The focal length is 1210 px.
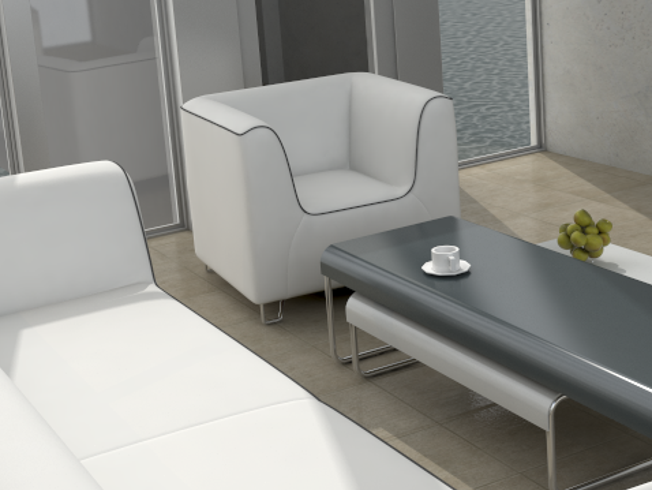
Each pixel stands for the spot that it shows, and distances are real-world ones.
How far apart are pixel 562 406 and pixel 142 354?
3.99 feet

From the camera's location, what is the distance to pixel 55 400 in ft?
9.02

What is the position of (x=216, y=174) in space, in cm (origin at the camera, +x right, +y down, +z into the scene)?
(-39, -25, 426)

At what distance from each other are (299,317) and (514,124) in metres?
2.38

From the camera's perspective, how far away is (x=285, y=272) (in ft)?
13.6

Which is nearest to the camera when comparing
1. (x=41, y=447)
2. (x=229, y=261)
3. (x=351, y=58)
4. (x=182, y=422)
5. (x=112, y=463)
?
(x=41, y=447)

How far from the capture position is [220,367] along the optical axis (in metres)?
2.88

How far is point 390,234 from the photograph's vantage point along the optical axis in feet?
12.4

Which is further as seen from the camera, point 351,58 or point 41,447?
point 351,58

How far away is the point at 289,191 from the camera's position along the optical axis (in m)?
4.08

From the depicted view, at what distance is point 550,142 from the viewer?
626cm

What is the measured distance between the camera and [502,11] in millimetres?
6015

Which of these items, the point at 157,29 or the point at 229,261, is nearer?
the point at 229,261

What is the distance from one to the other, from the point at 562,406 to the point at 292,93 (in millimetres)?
1725

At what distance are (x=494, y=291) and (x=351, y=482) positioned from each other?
1.05 meters

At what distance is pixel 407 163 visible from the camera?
170 inches

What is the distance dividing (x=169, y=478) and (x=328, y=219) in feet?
6.27

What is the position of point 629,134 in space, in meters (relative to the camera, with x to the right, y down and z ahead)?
(1.41, -0.52, 5.76)

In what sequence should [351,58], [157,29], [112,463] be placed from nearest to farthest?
[112,463], [157,29], [351,58]

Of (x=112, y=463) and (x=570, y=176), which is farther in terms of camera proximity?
(x=570, y=176)

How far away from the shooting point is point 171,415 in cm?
264

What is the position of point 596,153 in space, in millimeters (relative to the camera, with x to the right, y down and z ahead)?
(1309, -449, 5979)

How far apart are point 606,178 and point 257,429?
353 centimetres
